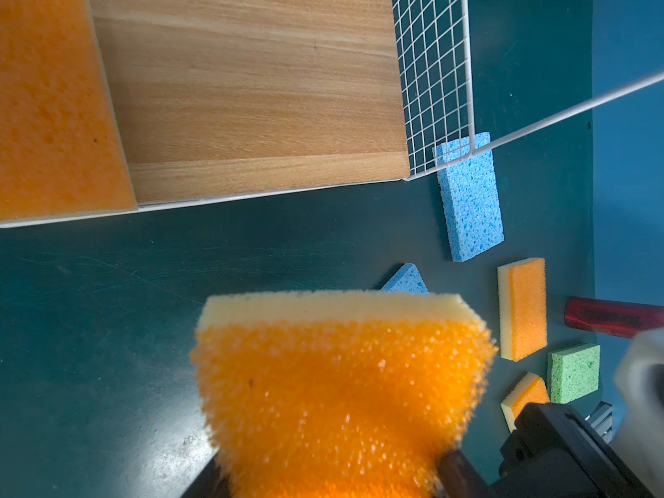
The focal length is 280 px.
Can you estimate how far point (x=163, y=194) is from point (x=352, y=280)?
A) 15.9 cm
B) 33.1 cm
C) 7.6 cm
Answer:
A) 15.9 cm
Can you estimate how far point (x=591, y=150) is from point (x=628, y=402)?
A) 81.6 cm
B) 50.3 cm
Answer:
B) 50.3 cm
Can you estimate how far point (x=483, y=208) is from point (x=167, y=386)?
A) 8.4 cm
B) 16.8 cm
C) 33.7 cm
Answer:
C) 33.7 cm
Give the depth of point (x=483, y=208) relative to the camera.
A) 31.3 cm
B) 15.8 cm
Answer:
A) 31.3 cm
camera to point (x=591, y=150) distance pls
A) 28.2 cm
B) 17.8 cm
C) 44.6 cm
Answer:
C) 44.6 cm
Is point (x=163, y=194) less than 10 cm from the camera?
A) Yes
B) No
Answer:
B) No
